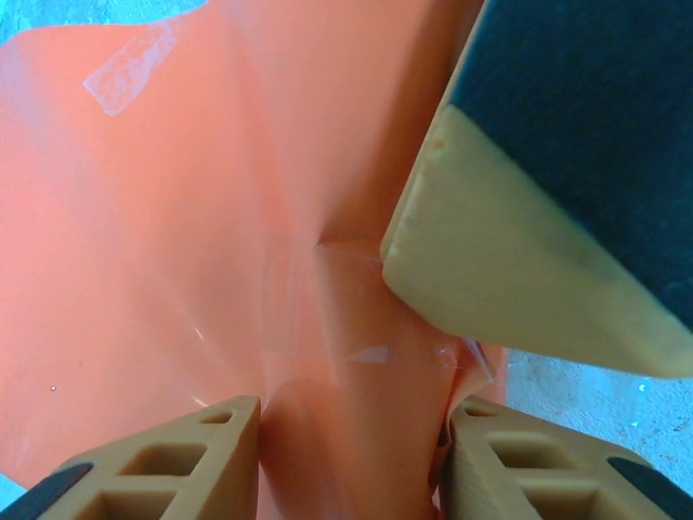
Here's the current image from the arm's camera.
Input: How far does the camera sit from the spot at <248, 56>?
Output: roughly 9.9 cm
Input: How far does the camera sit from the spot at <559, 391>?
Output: roughly 12.5 cm
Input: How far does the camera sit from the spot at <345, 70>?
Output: roughly 8.6 cm
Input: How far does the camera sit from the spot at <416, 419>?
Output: roughly 7.5 cm
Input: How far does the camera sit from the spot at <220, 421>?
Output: roughly 8.1 cm
